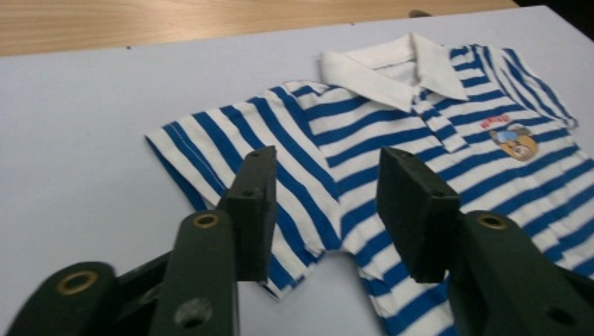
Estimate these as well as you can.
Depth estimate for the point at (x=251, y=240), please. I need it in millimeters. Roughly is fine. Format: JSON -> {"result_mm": 80}
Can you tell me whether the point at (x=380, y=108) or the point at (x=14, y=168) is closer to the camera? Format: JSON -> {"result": "point at (x=14, y=168)"}
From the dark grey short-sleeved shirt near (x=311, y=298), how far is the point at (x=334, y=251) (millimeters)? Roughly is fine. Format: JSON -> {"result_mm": null}
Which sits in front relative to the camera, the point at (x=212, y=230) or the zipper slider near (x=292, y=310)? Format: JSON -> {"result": null}
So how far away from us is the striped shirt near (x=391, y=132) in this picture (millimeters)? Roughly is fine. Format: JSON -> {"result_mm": 225}
